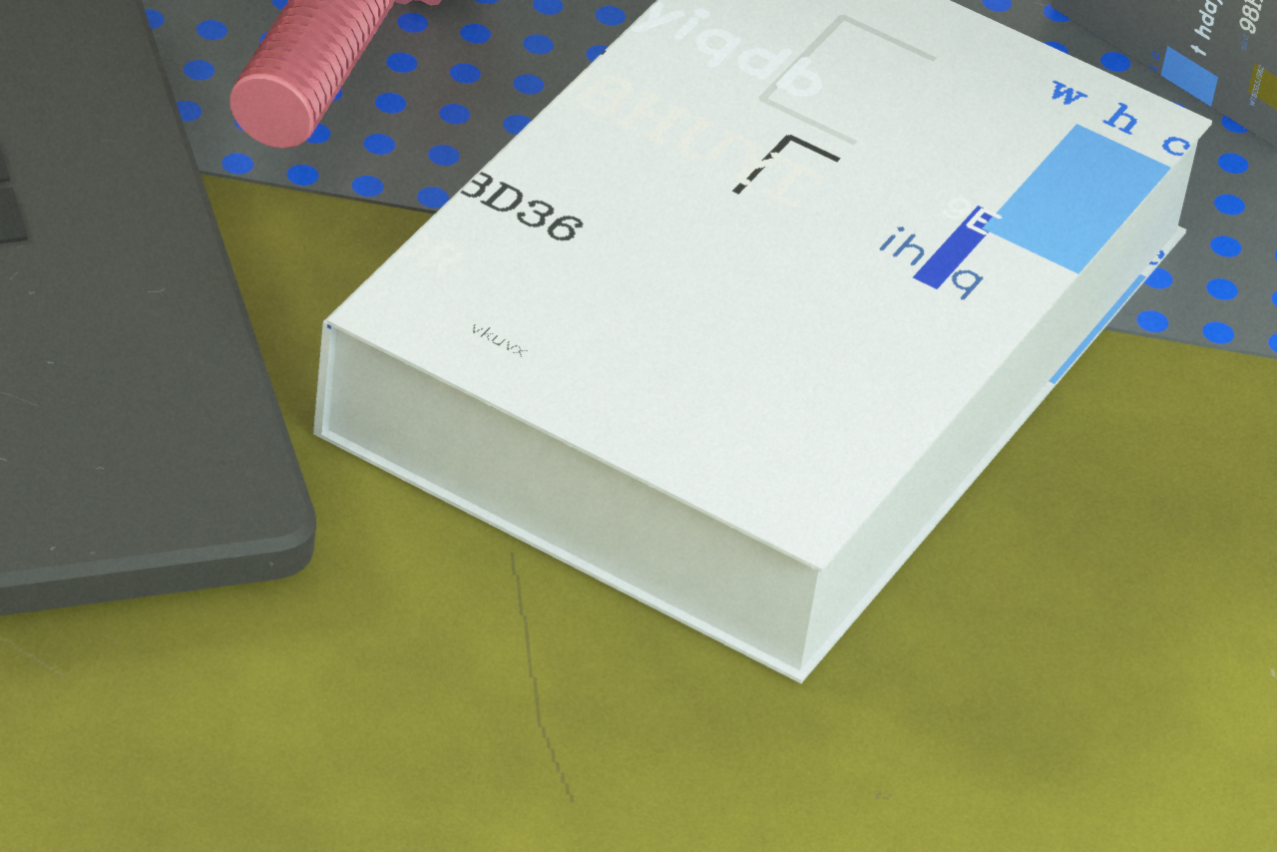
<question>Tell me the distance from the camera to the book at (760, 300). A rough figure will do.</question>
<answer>~108 cm</answer>
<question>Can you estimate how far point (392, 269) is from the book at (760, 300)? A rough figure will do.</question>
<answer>~8 cm</answer>
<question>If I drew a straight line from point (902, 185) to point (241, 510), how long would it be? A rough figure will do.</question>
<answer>~16 cm</answer>
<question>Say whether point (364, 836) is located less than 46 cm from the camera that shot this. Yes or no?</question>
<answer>no</answer>
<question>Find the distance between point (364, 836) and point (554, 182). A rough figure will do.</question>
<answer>~16 cm</answer>
